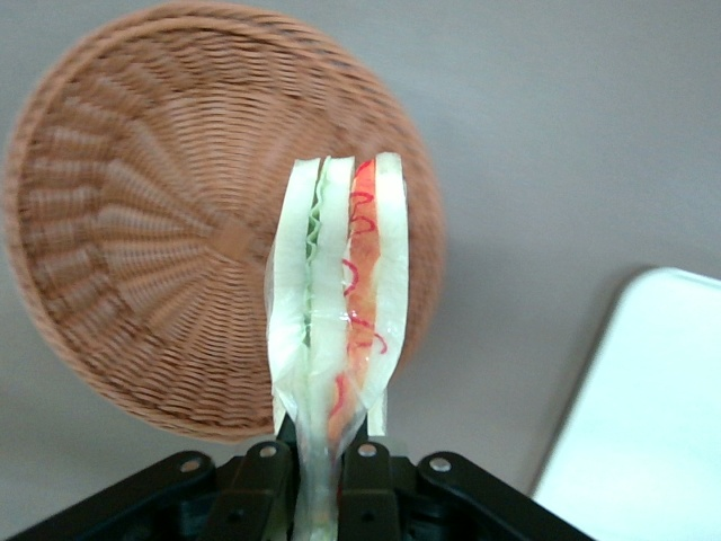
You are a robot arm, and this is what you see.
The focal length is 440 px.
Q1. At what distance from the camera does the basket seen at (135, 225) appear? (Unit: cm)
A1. 32.7 centimeters

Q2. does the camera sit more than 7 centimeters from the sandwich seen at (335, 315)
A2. yes

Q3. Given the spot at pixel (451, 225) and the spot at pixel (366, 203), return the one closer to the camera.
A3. the spot at pixel (366, 203)

